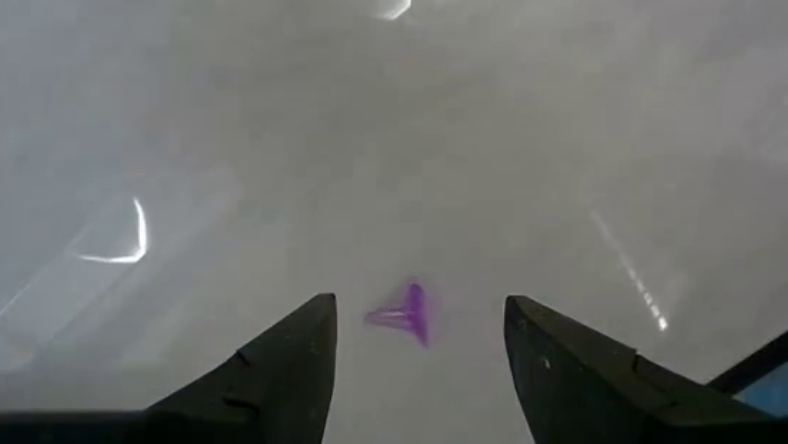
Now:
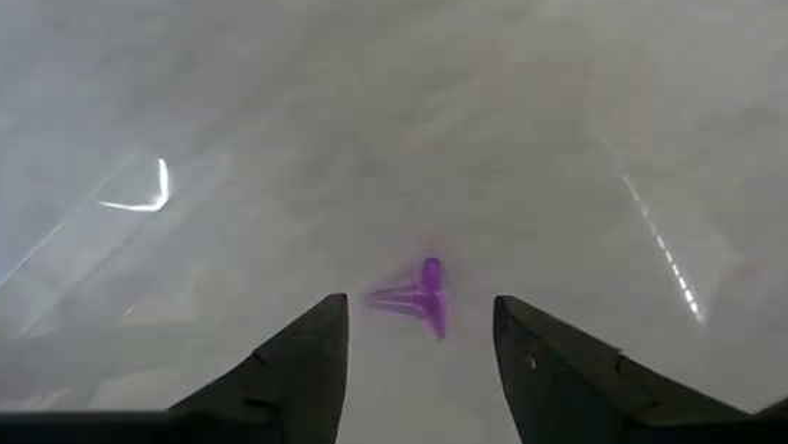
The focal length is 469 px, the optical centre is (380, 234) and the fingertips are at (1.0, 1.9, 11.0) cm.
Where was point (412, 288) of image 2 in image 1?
[396, 310]
